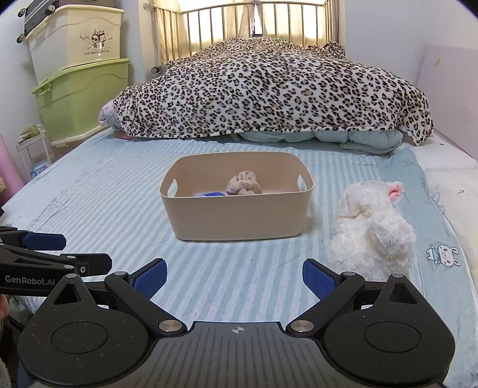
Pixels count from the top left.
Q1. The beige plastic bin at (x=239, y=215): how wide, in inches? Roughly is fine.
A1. 10 inches

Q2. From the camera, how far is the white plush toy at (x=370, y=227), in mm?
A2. 294 millimetres

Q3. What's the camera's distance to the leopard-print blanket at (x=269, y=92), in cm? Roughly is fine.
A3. 72 centimetres

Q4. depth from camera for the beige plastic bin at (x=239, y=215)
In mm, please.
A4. 392 millimetres

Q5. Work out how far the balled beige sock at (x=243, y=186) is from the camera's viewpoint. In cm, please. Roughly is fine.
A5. 50 centimetres

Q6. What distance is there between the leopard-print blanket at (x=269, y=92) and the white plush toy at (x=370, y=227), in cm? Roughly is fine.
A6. 62 centimetres

